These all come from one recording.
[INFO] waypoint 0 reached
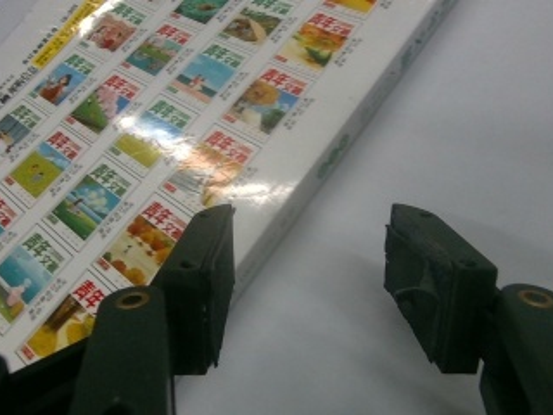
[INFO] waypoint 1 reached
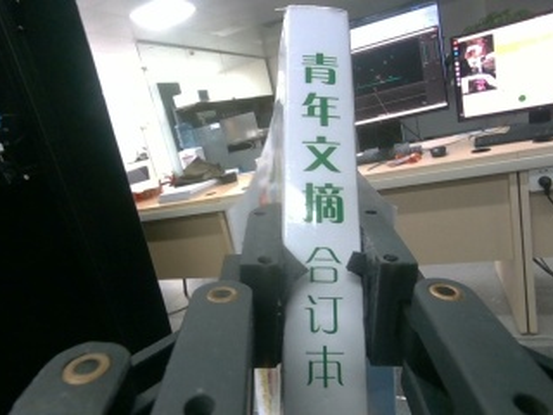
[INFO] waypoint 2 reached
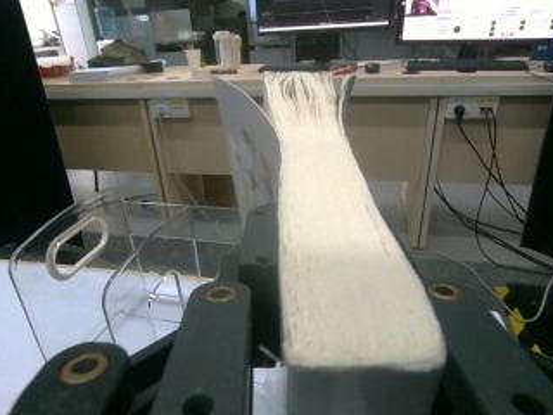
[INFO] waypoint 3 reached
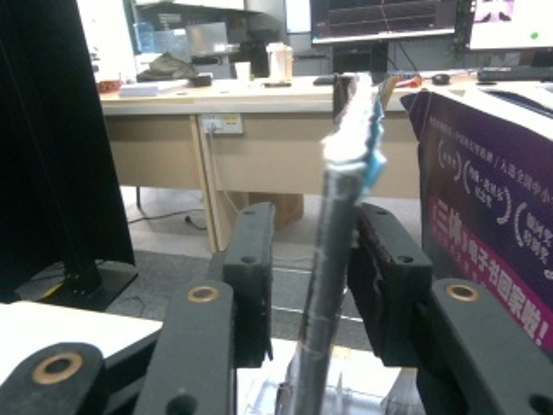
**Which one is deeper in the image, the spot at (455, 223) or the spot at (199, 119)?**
spot at (199, 119)

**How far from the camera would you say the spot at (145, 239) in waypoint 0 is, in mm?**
134

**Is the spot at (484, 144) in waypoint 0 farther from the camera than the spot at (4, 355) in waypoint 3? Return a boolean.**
False

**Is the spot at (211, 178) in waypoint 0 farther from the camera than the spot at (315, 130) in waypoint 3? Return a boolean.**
False

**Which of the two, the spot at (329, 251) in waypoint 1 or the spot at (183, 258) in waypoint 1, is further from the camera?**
spot at (183, 258) in waypoint 1

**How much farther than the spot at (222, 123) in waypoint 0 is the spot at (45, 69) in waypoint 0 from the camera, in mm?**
35

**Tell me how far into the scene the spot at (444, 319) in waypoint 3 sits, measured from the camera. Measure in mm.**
64

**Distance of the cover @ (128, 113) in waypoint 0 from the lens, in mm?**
162

